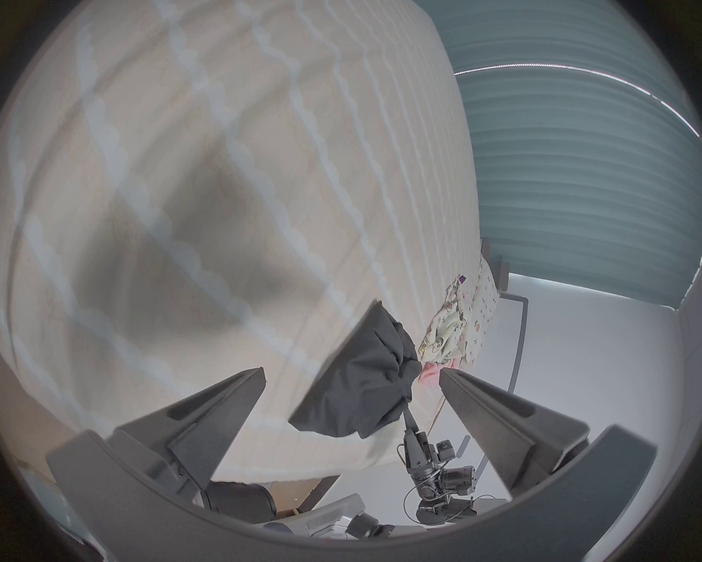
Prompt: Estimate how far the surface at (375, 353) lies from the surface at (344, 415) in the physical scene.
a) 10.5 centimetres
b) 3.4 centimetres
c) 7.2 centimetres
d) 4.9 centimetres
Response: a

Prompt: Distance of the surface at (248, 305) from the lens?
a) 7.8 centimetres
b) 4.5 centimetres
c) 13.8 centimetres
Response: c

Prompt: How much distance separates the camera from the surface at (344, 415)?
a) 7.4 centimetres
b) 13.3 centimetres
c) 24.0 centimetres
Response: c

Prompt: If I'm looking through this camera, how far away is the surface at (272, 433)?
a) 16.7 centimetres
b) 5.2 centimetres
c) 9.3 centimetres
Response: a

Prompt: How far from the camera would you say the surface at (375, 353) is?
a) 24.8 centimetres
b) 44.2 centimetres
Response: a

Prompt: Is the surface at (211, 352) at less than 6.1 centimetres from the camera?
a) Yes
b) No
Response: b

